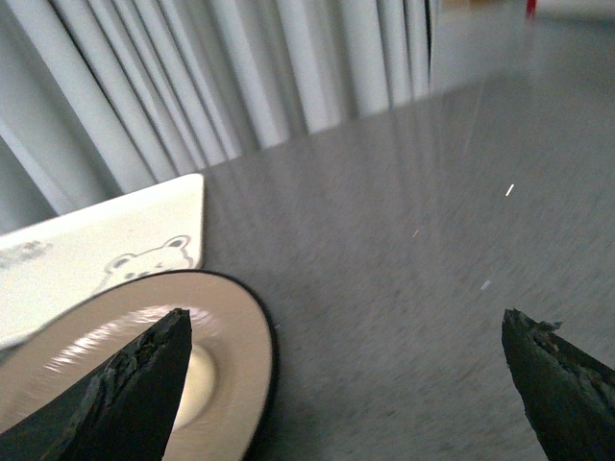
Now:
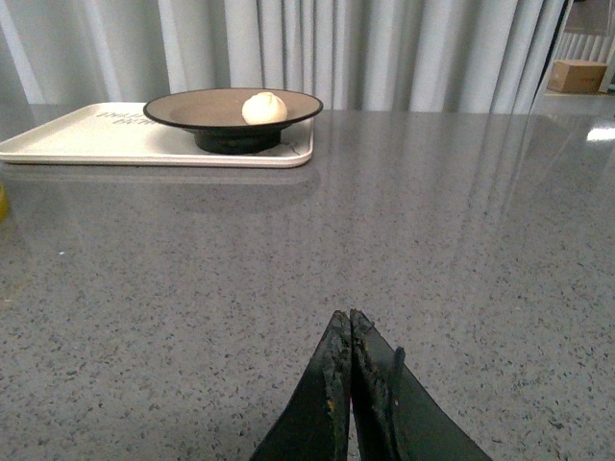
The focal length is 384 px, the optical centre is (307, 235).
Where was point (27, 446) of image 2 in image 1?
out of view
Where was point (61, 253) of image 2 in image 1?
out of view
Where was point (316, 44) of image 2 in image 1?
[182, 103]
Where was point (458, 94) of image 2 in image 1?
[352, 97]
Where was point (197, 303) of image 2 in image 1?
out of view
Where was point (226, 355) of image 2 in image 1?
out of view
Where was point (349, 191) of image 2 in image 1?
hidden
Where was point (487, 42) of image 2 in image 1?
[360, 39]
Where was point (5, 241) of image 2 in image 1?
out of view
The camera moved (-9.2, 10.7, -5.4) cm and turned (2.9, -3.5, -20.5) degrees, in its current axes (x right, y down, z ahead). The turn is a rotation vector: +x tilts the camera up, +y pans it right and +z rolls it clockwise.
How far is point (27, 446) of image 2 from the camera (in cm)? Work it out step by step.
In image 1: out of view, so can't triangulate
Depth by eye ≈ 15.7 cm
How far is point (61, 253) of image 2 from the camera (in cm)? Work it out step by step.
In image 1: out of view, so can't triangulate
Depth by eye ≈ 28.1 cm
